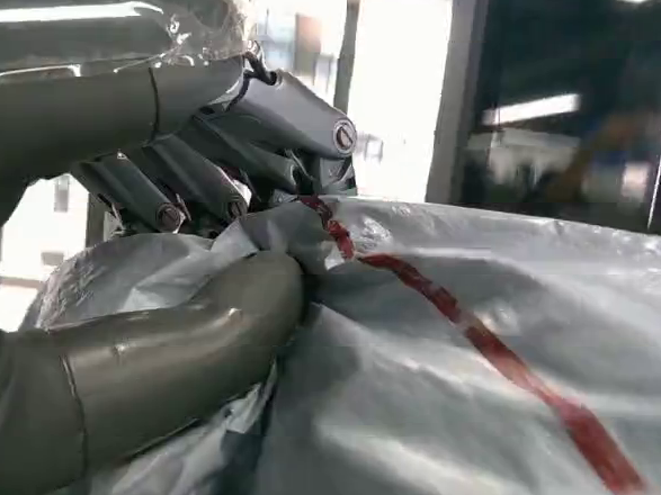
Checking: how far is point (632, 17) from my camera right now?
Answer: The depth is 11.0 inches.
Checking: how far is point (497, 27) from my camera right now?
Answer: The depth is 10.7 inches.
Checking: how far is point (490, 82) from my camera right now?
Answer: The depth is 10.9 inches.
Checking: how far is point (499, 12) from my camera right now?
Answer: The depth is 10.7 inches.
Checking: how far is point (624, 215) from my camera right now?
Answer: The depth is 11.6 inches.
